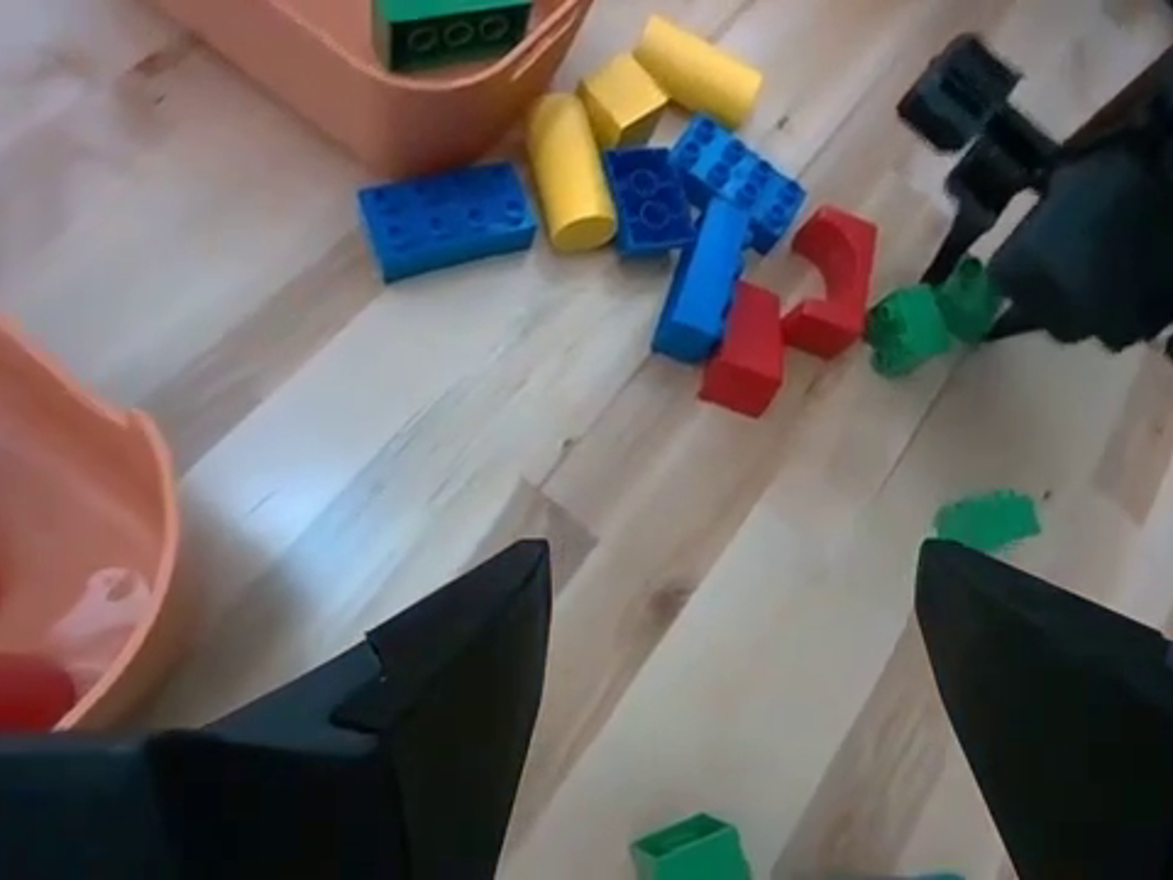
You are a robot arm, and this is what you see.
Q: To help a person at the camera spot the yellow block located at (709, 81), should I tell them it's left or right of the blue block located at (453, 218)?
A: right
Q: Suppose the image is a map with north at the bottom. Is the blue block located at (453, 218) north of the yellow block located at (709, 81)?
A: yes
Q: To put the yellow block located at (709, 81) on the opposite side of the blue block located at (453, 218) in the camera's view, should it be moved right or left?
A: left
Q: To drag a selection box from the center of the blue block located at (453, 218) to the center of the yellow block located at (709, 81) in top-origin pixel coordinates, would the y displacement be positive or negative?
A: negative
